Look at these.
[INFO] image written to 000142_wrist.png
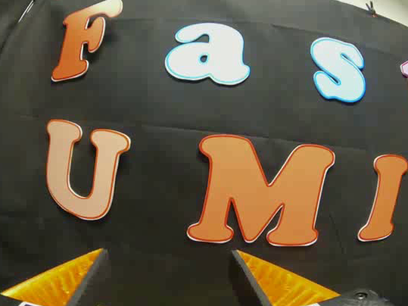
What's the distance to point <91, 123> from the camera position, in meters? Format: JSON {"answer_m": 0.612}
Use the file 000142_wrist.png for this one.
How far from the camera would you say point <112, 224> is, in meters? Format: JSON {"answer_m": 0.602}
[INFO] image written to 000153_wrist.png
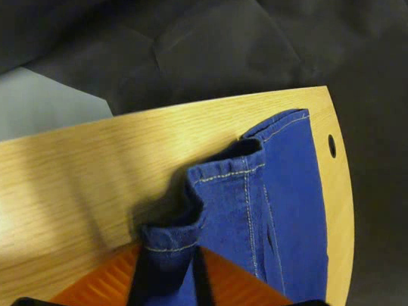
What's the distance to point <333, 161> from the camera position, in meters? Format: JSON {"answer_m": 0.504}
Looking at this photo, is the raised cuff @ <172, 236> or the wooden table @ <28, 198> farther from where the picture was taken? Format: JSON {"answer": "raised cuff"}
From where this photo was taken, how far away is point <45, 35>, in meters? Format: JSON {"answer_m": 0.526}
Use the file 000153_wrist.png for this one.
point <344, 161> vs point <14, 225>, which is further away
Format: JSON {"answer": "point <344, 161>"}
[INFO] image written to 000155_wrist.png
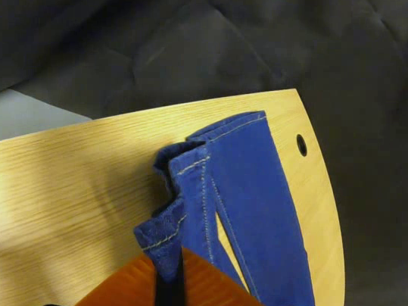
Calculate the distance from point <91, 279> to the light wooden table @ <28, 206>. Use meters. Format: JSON {"answer_m": 0.083}
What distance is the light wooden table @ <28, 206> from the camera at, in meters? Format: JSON {"answer_m": 0.137}
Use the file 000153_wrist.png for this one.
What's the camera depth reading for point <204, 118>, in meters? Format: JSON {"answer_m": 0.206}
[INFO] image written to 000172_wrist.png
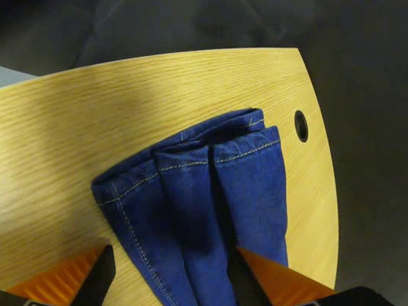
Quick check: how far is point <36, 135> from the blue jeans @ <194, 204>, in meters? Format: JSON {"answer_m": 0.121}
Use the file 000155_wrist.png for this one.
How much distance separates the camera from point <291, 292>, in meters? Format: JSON {"answer_m": 0.370}
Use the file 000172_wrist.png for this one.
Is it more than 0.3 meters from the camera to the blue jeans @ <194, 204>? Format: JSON {"answer": false}
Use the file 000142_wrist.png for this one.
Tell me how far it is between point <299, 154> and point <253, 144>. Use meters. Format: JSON {"answer_m": 0.128}
